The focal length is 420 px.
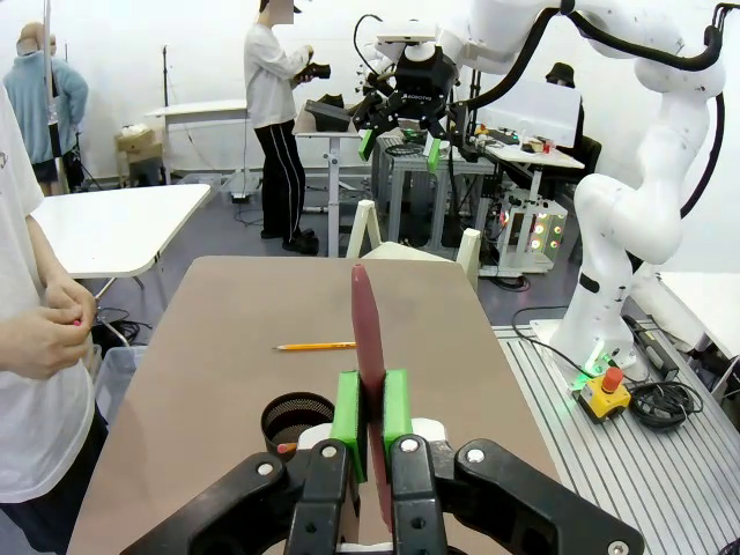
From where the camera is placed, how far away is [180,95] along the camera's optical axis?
347.8cm

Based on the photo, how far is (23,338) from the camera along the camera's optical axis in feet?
1.128

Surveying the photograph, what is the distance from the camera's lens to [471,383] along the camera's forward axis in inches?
24.51

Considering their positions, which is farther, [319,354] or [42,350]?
[319,354]

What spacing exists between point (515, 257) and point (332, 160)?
140.6 cm

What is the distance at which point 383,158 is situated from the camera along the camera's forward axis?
9.009ft

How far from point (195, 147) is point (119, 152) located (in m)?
0.779

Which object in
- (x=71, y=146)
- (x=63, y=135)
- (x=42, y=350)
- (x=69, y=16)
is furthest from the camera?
(x=69, y=16)

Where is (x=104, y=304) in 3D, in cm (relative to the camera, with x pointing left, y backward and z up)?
(166.7, -222.6, -11.1)

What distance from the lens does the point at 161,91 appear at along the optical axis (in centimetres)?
342.3

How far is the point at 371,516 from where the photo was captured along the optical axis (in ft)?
1.400

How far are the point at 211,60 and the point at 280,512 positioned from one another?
4.204 m

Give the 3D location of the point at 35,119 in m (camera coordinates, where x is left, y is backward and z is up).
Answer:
(2.042, -1.782, 1.006)

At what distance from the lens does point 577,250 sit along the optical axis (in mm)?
3118

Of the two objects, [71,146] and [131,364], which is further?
[71,146]

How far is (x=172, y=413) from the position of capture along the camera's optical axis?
520mm

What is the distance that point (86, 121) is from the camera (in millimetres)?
3416

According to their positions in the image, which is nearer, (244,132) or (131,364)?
(131,364)

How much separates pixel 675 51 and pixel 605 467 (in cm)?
76.3

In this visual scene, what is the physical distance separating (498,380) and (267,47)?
2173mm

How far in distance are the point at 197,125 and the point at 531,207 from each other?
309.5cm

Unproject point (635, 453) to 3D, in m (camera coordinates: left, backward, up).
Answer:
(-0.497, -0.648, -0.318)

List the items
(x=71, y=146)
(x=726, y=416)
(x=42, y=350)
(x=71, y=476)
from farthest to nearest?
(x=71, y=146) → (x=726, y=416) → (x=71, y=476) → (x=42, y=350)
